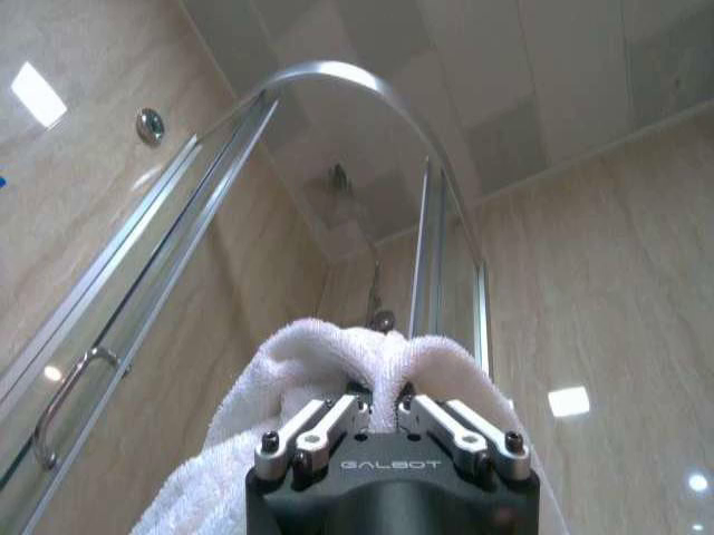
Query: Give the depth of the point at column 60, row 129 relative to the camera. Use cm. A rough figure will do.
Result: 103 cm.
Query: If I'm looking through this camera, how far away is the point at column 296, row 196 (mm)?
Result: 1837 mm.
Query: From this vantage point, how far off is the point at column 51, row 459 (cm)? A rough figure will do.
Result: 55 cm.
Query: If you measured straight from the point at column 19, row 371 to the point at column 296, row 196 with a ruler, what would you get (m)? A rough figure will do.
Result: 1.19 m.
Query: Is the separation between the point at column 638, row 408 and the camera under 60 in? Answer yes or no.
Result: Yes.
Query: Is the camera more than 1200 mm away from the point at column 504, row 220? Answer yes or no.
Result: Yes.
